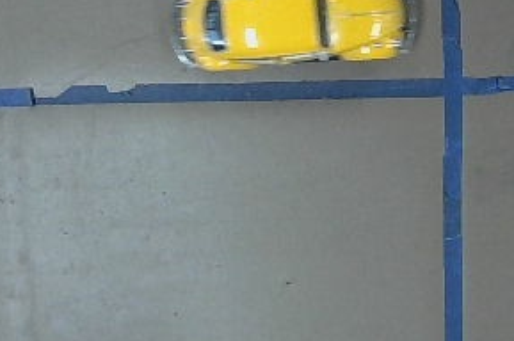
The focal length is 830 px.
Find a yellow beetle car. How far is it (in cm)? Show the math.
Pixel: (351, 15)
Edge pixels: (175, 28), (415, 10)
Size in the image = sqrt((415 - 175)**2 + (28 - 10)**2) = 241 px
Physical size ~ 12.9 cm
Depth = focal length * physical size / size in the image = 830 * 12.9 / 241 = 44.4 cm
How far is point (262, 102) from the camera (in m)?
0.458
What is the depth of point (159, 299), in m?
0.474
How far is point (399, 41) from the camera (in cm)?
43.8
